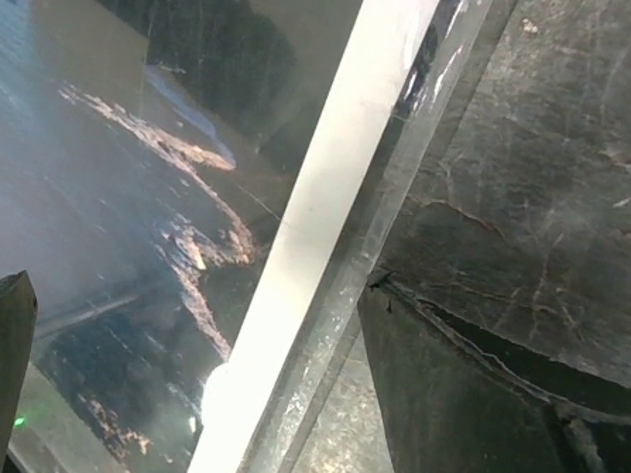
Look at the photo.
What depth would a depth sensor at the camera report for pixel 202,28?
a. 33cm b. 8cm c. 16cm d. 4cm

c

Pixel 593,139 is less than 5.8cm from camera, true?
a. Yes b. No

b

Say the depth of pixel 338,331.
a. 12cm b. 17cm

b

Could you estimate how far pixel 424,99 is from the camera?
a. 3cm b. 14cm c. 28cm d. 7cm

b

Camera-to-pixel 530,76 range?
a. 21cm b. 12cm

b

distance from camera to pixel 477,260?
a. 25cm b. 14cm

b

